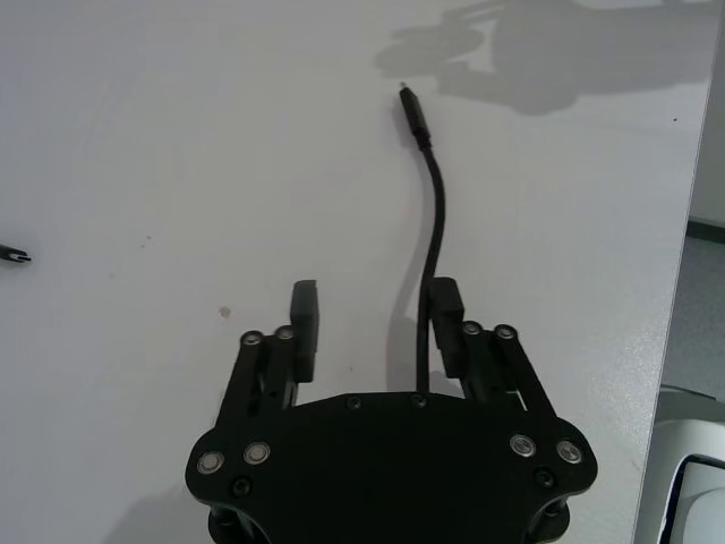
Operator: What is the depth value of the point at (577, 112)? Give it in mm.
Robot: Around 251 mm
Operator: Of the point at (369, 76) and the point at (329, 469), which has the smaller depth?
Robot: The point at (329, 469)
Operator: Find which of the point at (721, 338) and the point at (483, 91) lies farther from the camera.
Robot: The point at (721, 338)
Operator: What is the distance between the camera and the point at (467, 341)? Give it in mm.
Robot: Around 146 mm
Operator: Tell me the distance from the viewpoint to the point at (252, 324). Give it in mm.
Robot: Around 187 mm
Operator: I'm wondering how far the point at (483, 91) is from the point at (329, 469). Give it in mm.
Robot: Around 236 mm
Operator: distance from the point at (369, 76) to the point at (467, 341)? Give it in mm.
Robot: Around 191 mm
